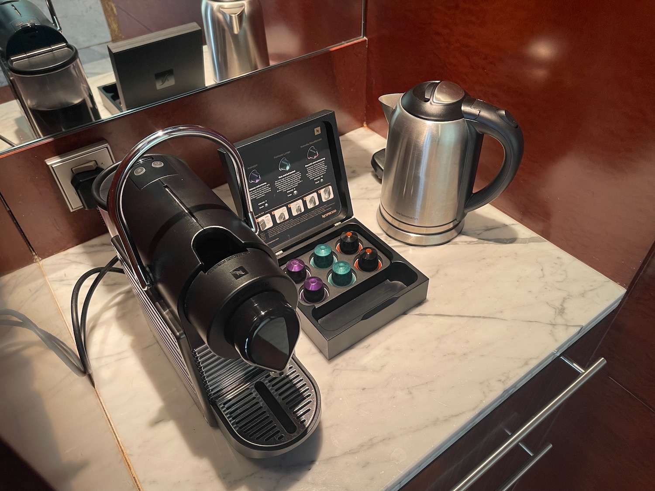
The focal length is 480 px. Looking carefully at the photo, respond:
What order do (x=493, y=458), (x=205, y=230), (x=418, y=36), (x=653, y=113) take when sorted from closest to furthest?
1. (x=205, y=230)
2. (x=653, y=113)
3. (x=493, y=458)
4. (x=418, y=36)

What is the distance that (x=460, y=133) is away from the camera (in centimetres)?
68

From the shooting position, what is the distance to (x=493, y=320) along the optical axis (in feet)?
2.31

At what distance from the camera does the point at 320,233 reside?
767 mm

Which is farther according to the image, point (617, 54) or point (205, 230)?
point (617, 54)

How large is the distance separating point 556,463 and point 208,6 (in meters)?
1.15

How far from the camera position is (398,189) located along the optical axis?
767mm

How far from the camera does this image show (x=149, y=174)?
526 millimetres

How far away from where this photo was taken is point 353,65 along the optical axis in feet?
3.22

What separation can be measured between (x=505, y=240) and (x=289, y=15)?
57 cm

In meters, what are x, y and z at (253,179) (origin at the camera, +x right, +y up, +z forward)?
(-0.11, 0.10, 0.72)

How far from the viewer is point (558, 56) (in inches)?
26.3

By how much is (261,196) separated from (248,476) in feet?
1.26

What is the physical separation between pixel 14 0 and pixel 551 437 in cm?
123

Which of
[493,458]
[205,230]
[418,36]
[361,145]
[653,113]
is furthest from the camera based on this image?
[361,145]

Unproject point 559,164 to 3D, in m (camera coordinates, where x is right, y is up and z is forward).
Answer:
(0.35, 0.12, 0.73)

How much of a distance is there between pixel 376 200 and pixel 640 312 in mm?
462

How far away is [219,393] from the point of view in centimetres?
55

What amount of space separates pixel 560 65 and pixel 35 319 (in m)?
0.71

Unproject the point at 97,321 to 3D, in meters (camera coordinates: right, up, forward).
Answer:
(-0.34, -0.11, 0.71)

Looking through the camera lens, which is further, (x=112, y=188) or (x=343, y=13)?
(x=343, y=13)

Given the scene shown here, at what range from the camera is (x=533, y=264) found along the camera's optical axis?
786 millimetres

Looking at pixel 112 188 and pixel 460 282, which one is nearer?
pixel 112 188
